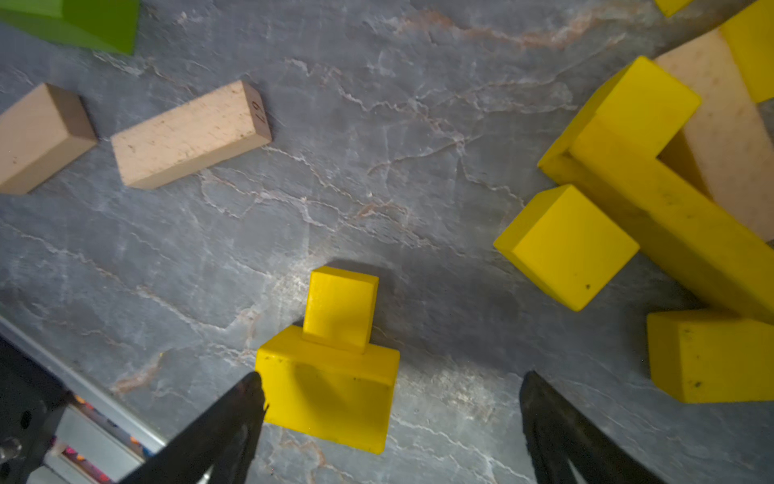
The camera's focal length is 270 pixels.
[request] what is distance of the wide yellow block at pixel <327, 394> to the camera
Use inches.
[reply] I'd estimate 4.3 in.
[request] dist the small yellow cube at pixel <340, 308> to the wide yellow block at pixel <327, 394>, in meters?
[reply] Close to 0.032 m.
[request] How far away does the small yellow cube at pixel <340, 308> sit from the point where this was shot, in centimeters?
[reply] 12.0 cm or so.
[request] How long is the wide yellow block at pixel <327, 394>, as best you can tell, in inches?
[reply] It measures roughly 2.2 in.
